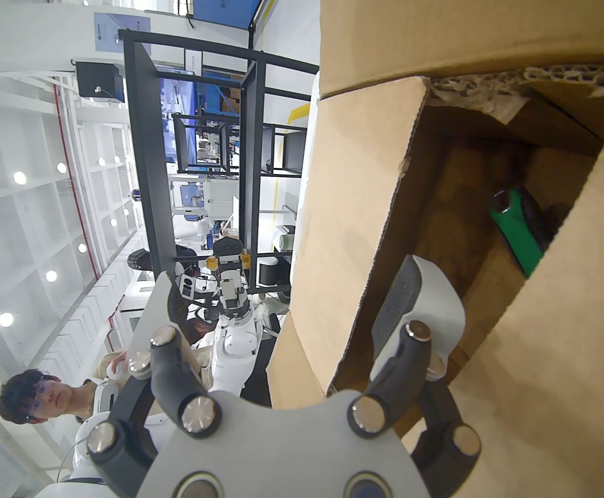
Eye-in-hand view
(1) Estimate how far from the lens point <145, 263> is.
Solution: Close to 159.6 centimeters.
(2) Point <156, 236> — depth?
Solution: Close to 71.9 centimeters.
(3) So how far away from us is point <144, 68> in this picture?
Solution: Approximately 60.4 centimeters.
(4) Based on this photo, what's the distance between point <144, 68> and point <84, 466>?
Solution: Straight line: 96.5 centimeters.
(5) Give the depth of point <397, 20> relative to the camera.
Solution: About 9.5 centimeters from the camera.
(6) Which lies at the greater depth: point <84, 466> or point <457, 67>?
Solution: Point <84, 466> is more distant.
